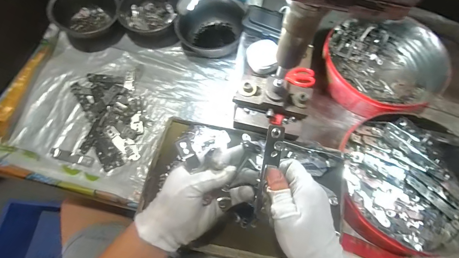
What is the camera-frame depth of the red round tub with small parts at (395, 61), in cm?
51.5
